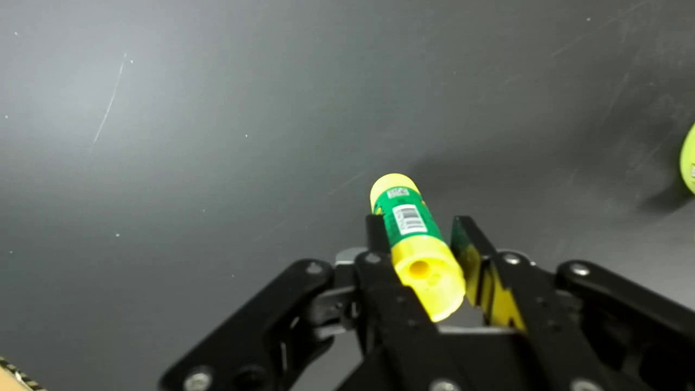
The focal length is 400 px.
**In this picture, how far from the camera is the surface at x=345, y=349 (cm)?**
About 35.4 centimetres.

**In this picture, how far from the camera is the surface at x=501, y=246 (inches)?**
About 12.0 inches.

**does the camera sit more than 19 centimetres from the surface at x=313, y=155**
Yep.

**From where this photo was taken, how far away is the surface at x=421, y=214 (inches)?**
About 6.8 inches.

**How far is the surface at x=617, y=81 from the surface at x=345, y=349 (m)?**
About 0.290 metres.

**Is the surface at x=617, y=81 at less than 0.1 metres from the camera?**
Nope.

